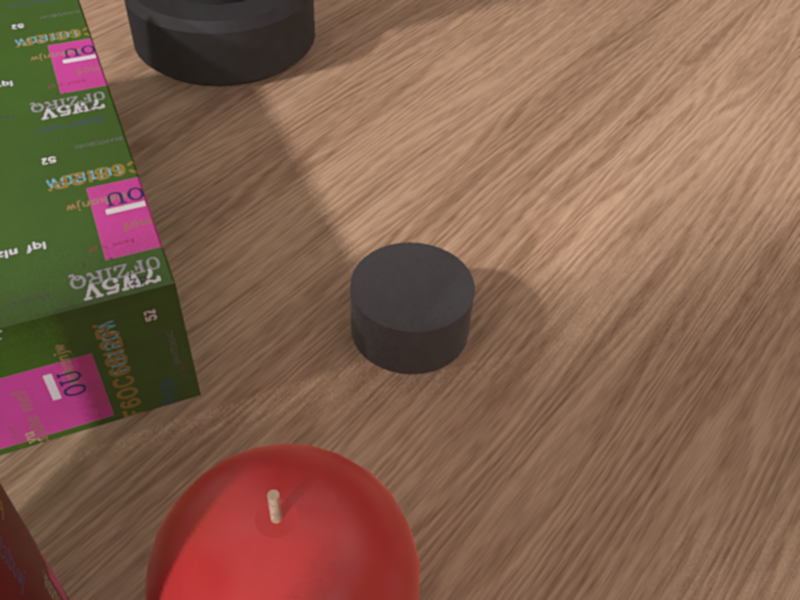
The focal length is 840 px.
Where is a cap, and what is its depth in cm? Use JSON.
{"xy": [411, 307], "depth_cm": 28.8}
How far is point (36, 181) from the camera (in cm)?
27.5
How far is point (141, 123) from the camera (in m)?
0.394
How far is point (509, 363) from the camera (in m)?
0.303
